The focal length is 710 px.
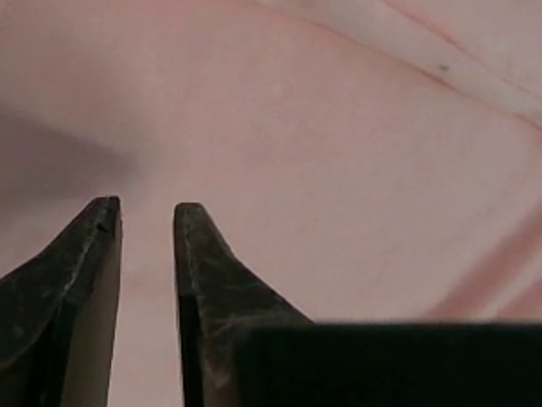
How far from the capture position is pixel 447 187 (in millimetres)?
226

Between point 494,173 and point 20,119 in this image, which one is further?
point 494,173

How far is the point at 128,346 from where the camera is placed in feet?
0.605

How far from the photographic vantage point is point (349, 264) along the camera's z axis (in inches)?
8.55

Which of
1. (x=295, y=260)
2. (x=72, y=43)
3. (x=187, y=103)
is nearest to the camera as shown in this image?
(x=72, y=43)

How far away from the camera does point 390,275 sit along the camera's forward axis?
0.755 feet

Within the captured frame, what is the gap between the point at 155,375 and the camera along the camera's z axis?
0.194 meters

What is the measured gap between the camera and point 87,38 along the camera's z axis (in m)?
0.140

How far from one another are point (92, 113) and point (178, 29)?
0.026 m

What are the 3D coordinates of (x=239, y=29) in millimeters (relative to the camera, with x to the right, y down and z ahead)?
(-7, -40, 159)

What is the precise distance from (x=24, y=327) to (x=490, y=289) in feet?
0.700

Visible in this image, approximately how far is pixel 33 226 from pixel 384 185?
0.103 meters

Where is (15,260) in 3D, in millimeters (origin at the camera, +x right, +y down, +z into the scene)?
(-58, 13, 155)

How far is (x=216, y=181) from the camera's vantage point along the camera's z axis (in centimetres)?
17.5

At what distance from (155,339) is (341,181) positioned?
0.066 metres

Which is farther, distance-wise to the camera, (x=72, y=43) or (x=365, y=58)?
(x=365, y=58)

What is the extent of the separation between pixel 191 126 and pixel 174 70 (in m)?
0.015

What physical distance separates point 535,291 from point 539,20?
0.374 ft

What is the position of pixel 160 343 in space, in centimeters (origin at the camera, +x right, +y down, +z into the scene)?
(-3.0, 3.7, 19.0)

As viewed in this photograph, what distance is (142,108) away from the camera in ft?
0.508

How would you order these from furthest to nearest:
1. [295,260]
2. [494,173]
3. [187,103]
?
[494,173], [295,260], [187,103]

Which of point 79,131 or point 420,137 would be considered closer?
point 79,131

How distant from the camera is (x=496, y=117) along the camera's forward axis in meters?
0.224
